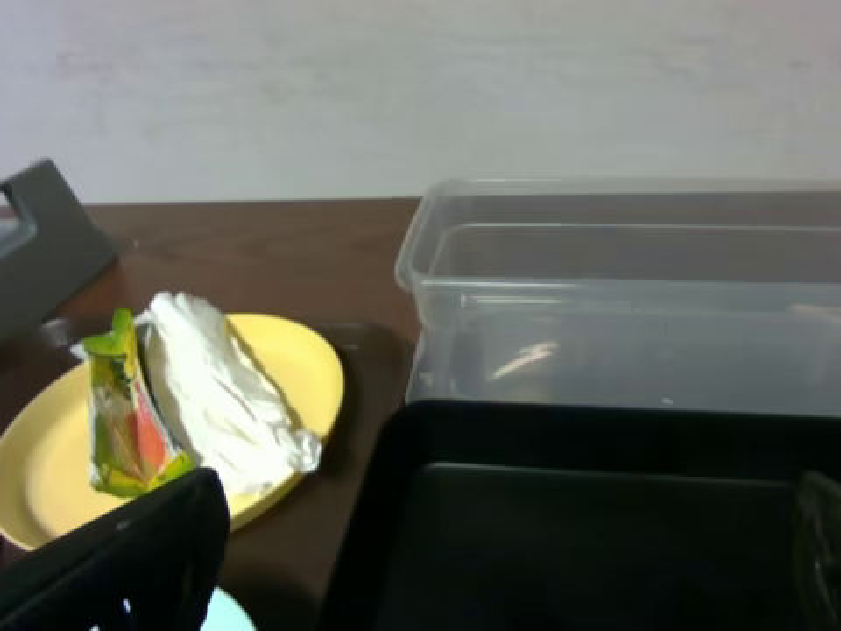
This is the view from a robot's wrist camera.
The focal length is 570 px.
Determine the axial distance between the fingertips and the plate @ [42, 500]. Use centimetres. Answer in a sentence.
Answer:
The approach-axis offset between the TCP and the plate @ [42, 500] is 15.6 centimetres.
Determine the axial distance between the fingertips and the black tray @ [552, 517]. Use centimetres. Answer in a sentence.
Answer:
The approach-axis offset between the TCP and the black tray @ [552, 517] is 14.7 centimetres.
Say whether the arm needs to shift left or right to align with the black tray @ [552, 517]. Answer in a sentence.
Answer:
For alignment with the black tray @ [552, 517], the direction of travel is right.
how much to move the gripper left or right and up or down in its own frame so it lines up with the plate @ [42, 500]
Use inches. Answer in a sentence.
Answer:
In the gripper's own frame, pointing the fingers straight at the plate @ [42, 500] calls for a shift of 9.6 inches left and 5.6 inches down.
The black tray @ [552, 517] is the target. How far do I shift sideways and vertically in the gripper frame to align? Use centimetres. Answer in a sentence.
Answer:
The in-plane displacement from the gripper axis to the black tray @ [552, 517] amounts to 2.6 centimetres right and 14.3 centimetres down.
